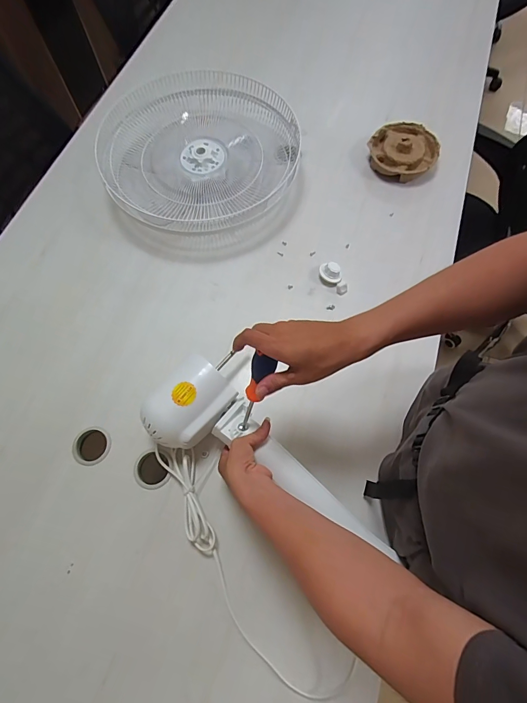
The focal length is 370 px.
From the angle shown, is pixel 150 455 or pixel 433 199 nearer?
pixel 150 455

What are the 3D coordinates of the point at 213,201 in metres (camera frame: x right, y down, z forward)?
(-0.107, -0.323, 0.789)

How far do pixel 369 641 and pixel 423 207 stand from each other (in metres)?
0.86

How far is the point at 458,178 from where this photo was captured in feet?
2.85

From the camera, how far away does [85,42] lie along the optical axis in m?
1.76

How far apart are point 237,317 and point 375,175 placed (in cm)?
48.3

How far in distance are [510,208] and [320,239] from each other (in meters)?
0.73

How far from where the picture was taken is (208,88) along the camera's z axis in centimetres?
87.6

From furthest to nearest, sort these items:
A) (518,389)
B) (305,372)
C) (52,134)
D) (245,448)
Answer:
(52,134) → (245,448) → (305,372) → (518,389)

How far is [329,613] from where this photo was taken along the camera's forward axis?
333mm

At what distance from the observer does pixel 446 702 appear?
0.24m

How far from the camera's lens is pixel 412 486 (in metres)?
0.46

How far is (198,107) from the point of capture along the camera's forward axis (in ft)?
2.96

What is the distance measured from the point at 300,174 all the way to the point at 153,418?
0.63 m

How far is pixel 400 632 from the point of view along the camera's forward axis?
0.29m

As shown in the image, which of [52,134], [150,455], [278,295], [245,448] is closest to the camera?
[245,448]

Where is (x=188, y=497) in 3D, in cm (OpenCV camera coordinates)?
(-12.2, 23.9, 59.8)

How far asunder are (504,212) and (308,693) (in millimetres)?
1306

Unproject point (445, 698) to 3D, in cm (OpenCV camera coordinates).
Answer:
(12.2, 23.3, 24.6)

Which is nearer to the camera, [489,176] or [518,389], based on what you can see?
[518,389]

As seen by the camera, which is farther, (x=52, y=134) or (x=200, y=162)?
(x=52, y=134)

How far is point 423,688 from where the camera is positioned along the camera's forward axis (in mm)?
262

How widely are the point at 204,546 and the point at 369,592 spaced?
0.33 meters
